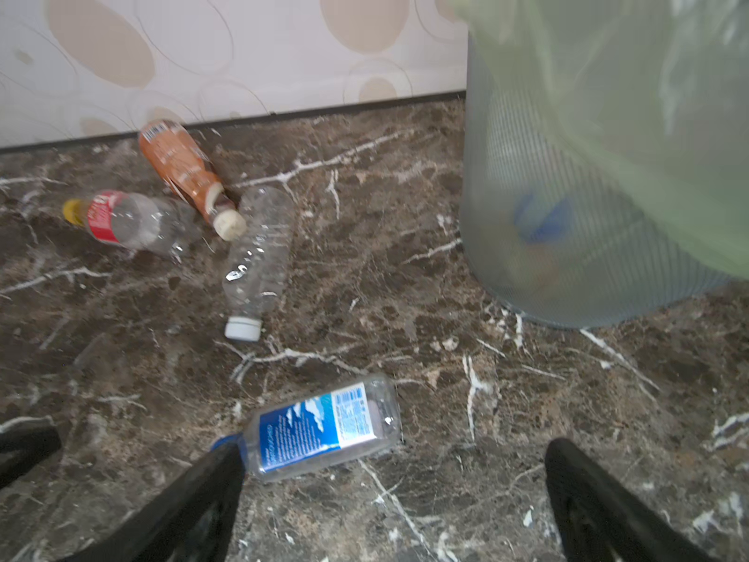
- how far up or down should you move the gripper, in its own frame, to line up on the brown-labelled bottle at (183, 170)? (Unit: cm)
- Up 3 cm.
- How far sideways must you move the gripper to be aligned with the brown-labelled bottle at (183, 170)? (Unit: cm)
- Left 24 cm.
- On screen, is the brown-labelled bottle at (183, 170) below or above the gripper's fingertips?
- Above.
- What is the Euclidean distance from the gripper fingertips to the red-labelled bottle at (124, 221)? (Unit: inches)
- 16 in.
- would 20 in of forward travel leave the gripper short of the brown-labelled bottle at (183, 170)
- No.
